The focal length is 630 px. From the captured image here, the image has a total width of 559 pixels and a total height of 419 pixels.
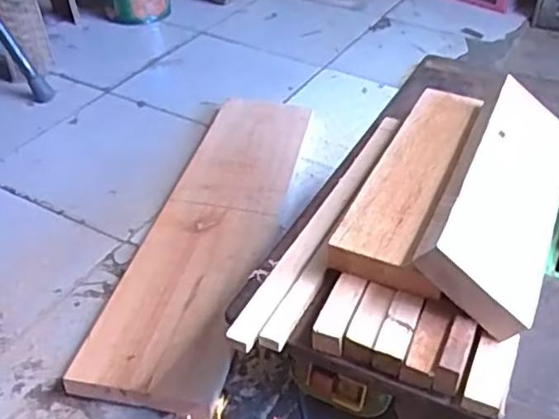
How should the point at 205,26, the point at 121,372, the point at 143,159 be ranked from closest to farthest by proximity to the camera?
the point at 121,372, the point at 143,159, the point at 205,26

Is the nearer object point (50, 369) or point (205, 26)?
point (50, 369)

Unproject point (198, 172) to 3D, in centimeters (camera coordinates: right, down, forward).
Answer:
(-12.1, -5.5, 95.0)

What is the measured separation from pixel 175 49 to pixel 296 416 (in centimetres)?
88.9

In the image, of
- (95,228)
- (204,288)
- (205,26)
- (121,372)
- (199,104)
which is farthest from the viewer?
(205,26)

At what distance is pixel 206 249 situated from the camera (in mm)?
824

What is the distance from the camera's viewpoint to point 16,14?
1.123 m

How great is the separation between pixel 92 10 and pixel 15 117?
1.411 feet

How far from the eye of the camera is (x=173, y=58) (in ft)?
4.302

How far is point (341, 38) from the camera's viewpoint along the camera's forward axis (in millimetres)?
1364

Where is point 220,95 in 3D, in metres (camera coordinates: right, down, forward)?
(-0.111, -0.215, 1.200)

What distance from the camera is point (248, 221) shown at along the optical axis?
0.863 meters

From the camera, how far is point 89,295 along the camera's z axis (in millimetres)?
795

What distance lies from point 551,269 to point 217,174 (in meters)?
0.550

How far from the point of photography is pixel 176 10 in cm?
148.2

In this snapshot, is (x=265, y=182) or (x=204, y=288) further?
(x=265, y=182)

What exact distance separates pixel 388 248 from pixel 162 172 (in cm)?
57.3

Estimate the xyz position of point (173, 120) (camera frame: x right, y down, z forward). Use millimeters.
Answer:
(-184, -155, 1107)

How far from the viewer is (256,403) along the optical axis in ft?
2.269

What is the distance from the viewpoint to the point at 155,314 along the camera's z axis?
730mm

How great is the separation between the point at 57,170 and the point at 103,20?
55.0cm

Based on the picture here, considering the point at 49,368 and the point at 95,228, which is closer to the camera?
the point at 49,368

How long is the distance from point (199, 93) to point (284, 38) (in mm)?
281
